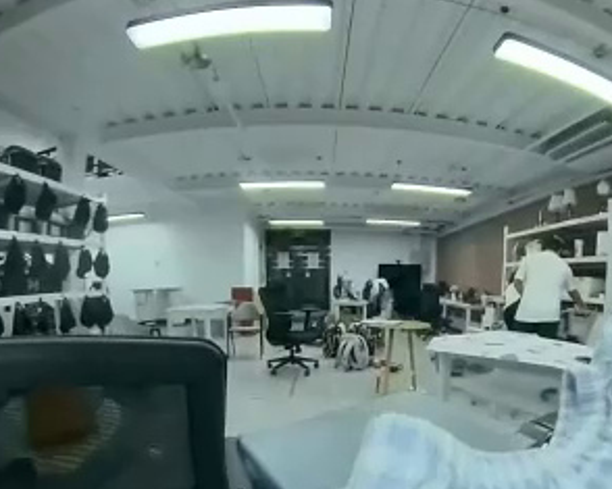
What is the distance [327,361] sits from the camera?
13.034 ft

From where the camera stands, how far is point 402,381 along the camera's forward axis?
2717 millimetres

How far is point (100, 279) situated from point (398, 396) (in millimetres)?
2872

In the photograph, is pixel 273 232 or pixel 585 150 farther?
pixel 273 232

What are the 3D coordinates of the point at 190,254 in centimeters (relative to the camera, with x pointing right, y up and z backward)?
(-179.3, -10.7, -490.3)

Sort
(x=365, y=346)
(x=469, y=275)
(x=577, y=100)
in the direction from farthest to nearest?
(x=469, y=275) → (x=365, y=346) → (x=577, y=100)

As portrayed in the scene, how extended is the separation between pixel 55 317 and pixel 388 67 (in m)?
3.36

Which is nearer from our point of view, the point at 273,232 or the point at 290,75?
the point at 290,75

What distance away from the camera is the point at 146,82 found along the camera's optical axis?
113.62 inches

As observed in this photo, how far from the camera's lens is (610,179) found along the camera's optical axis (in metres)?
2.90

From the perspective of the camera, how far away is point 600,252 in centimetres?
244.4

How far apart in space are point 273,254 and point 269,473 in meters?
4.60

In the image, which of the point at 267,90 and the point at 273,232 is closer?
the point at 267,90

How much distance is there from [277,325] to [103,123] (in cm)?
314.0

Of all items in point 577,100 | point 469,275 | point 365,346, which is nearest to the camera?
point 577,100

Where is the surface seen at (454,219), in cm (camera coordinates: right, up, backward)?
(241.5, 51.0, -498.4)

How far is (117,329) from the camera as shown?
2762mm

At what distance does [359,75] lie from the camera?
2891 millimetres

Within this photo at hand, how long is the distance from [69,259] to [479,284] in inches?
211.60

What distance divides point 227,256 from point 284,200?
120.6cm

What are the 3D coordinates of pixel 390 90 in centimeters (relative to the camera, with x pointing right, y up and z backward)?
(77.5, 154.3, -306.9)

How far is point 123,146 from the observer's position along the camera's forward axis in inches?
150.65

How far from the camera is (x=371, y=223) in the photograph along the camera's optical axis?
5036 mm
